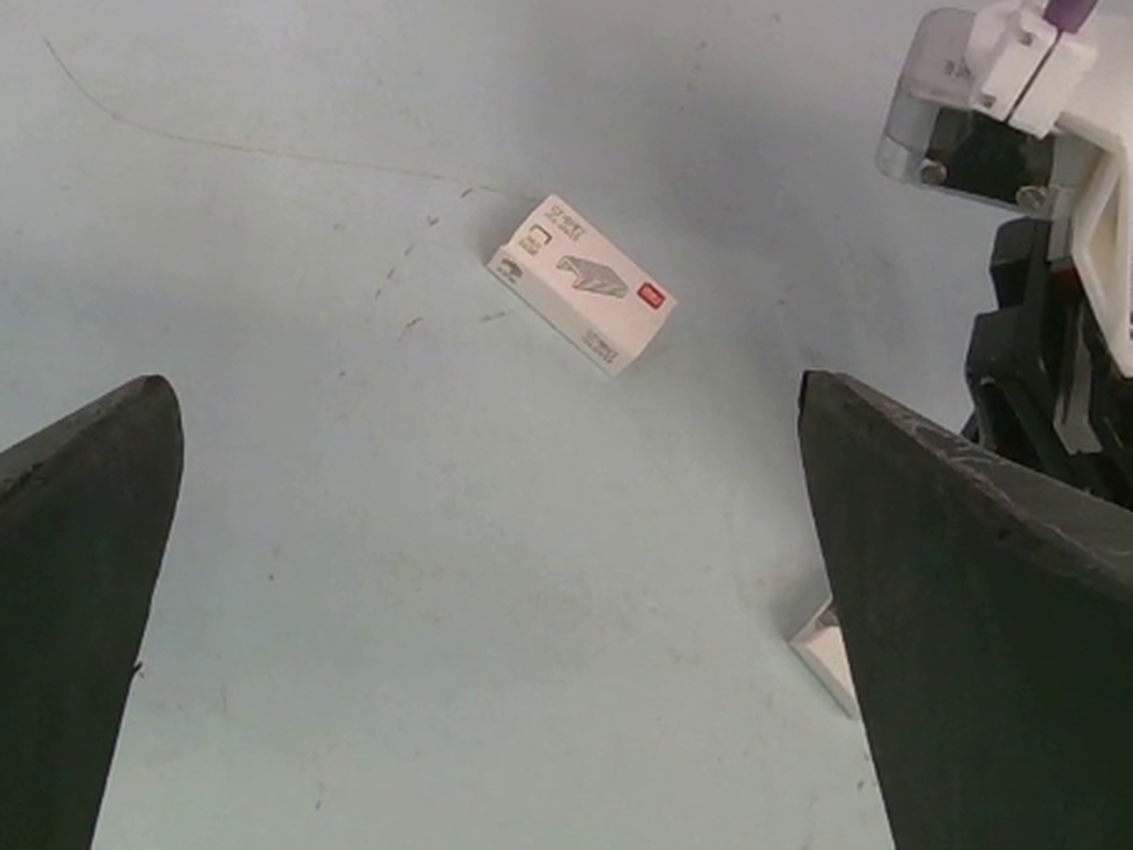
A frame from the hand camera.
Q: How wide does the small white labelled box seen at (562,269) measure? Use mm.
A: I'd put it at 32 millimeters.
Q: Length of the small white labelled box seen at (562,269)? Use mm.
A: About 54 millimeters.
